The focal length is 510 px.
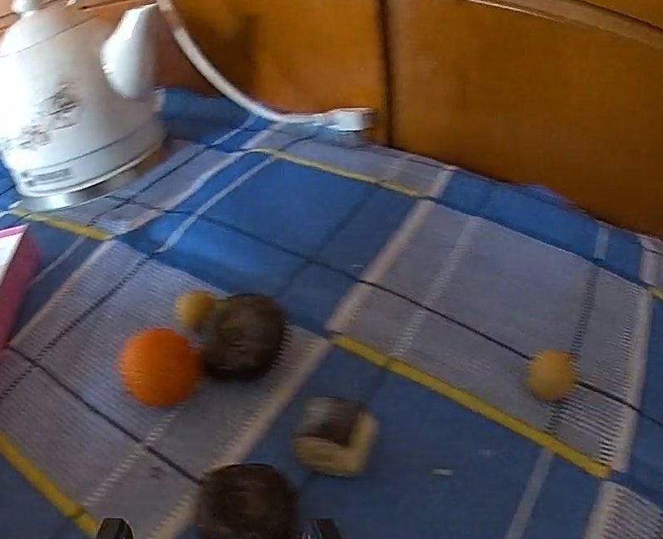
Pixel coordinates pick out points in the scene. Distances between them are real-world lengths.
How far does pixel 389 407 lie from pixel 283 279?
0.106m

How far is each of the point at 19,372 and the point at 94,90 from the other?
0.232 m

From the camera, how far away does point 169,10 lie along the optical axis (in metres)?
0.376

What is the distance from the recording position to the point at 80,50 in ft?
1.126

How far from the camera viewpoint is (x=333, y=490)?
8.09 inches

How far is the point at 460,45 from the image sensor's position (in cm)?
37.5

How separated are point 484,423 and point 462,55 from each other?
29.0 centimetres

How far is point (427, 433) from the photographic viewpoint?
0.750ft

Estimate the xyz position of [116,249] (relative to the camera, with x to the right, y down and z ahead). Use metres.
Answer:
(-0.147, -0.018, 0.328)

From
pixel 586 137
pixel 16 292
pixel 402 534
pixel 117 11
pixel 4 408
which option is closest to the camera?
pixel 402 534

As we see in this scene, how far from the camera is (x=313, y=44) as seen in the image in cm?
43.4

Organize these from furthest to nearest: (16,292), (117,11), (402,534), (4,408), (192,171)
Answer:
(117,11), (192,171), (16,292), (4,408), (402,534)

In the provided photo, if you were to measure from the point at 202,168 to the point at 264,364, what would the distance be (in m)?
0.240

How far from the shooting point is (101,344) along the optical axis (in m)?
0.265

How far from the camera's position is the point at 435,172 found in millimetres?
405

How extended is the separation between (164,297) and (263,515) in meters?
0.161

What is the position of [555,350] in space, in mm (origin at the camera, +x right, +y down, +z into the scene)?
(118, 35, 244)

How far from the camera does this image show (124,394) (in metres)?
0.239

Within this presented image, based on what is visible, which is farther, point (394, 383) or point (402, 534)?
point (394, 383)

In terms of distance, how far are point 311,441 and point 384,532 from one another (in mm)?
51

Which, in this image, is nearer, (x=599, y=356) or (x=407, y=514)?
(x=407, y=514)

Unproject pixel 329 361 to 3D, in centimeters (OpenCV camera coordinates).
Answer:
(-0.1, 4.8, 26.1)

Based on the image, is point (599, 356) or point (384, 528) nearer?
point (384, 528)
